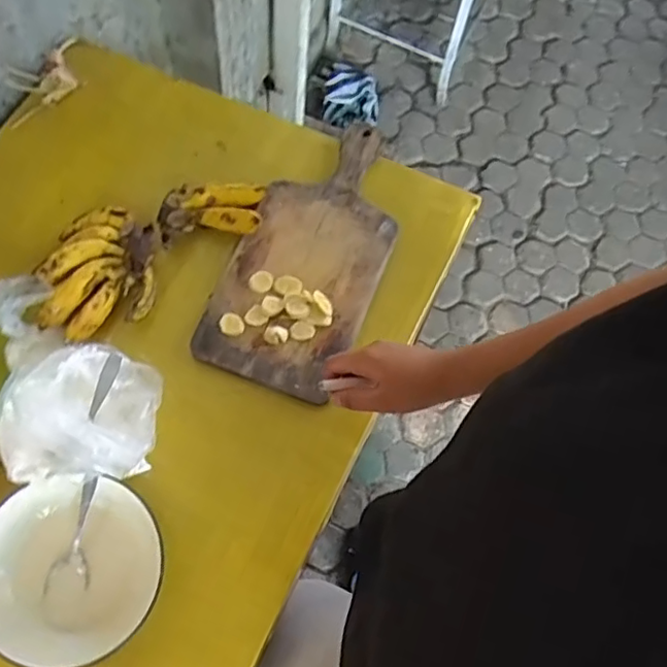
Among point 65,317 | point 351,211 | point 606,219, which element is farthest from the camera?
point 606,219

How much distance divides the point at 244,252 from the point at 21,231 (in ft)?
0.94

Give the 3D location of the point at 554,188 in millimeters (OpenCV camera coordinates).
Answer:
(653, -427, 1943)

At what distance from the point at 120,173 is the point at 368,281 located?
34.9 cm

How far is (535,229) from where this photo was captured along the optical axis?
186.3 centimetres

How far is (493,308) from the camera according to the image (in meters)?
1.71

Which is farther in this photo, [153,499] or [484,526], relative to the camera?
[153,499]

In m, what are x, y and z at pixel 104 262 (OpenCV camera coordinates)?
(-0.260, -0.080, 0.703)

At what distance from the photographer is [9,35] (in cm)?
83.0

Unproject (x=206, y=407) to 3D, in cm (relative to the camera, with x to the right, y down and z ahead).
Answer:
(-13.7, 8.0, 66.2)

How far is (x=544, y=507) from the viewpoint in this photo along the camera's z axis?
1.181ft

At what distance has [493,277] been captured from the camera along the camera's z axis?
1.76 m

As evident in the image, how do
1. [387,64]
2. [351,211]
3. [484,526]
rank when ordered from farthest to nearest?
[387,64] → [351,211] → [484,526]

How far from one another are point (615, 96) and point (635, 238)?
0.59m

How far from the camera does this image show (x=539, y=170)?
1973 millimetres

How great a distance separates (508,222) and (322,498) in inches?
56.28

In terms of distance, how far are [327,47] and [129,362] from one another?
68.65 inches

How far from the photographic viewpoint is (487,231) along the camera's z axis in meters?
1.85

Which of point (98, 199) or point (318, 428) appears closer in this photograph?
point (318, 428)

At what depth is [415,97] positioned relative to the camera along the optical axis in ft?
6.91

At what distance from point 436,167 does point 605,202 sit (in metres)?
0.52

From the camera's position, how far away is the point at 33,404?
1.724 feet
